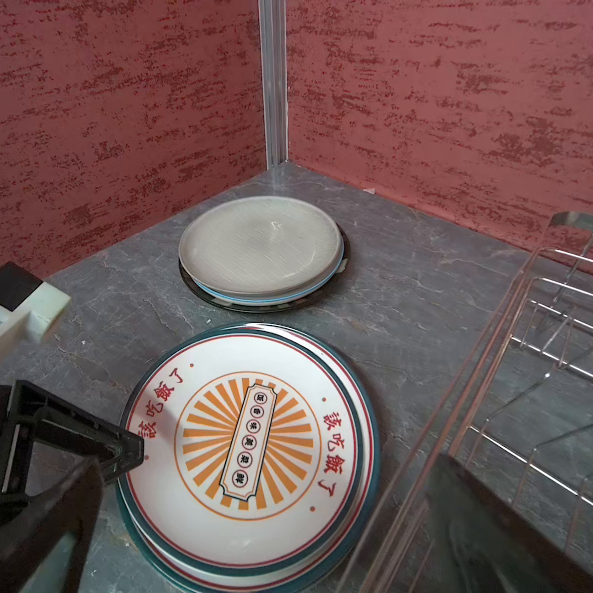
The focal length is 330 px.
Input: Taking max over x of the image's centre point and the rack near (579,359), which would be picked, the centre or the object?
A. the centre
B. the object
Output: B
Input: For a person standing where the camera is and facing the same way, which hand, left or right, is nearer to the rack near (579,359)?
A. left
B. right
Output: B
